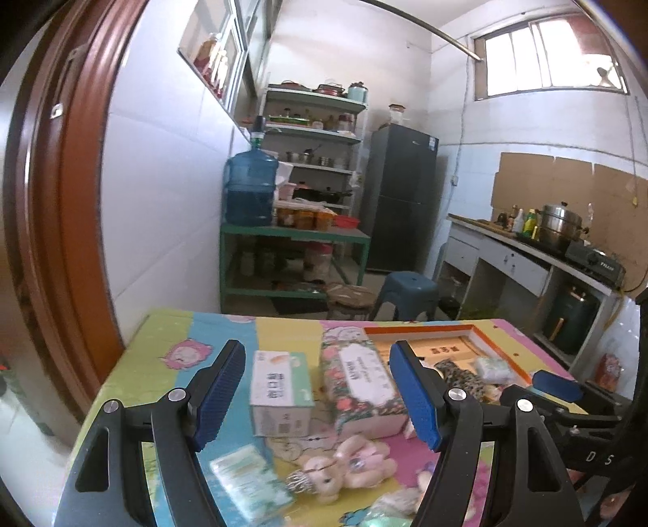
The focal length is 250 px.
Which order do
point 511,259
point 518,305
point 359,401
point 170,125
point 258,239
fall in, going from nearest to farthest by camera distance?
point 359,401
point 170,125
point 511,259
point 518,305
point 258,239

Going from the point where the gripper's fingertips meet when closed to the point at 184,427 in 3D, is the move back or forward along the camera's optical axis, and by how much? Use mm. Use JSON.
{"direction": "back", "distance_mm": 72}

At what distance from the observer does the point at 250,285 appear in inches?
67.04

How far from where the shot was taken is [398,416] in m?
0.246

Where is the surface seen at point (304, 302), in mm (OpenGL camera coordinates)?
(-100, -163, -1652)

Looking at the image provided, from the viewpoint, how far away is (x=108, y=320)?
292 mm

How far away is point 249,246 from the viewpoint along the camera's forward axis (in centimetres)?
201.9

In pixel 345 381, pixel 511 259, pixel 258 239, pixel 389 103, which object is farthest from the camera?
pixel 389 103

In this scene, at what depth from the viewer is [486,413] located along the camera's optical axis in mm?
65

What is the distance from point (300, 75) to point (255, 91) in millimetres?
548

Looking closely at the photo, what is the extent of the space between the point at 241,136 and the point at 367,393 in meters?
1.638

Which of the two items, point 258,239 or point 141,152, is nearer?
point 141,152

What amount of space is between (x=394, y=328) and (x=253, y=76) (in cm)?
220.3

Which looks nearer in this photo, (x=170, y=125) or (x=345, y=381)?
(x=345, y=381)

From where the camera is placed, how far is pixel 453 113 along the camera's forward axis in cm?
195.6

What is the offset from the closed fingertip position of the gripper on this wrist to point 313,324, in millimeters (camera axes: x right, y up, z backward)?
(-12, -60, -370)

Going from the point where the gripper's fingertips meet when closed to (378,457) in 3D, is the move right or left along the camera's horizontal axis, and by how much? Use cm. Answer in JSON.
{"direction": "right", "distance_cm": 6.2}

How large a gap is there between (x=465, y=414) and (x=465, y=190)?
8.026 feet

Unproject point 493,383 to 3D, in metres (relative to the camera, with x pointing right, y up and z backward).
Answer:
(0.288, -0.175, -0.314)

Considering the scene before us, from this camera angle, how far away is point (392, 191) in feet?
7.174

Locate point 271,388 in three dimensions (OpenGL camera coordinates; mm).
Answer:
(-51, -117, -243)

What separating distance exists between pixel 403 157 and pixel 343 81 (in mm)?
1151

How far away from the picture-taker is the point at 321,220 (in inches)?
52.17

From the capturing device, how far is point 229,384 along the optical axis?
0.300 ft

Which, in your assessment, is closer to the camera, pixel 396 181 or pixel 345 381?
pixel 345 381

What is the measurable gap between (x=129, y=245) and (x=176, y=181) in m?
0.261

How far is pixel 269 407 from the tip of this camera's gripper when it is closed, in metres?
0.143
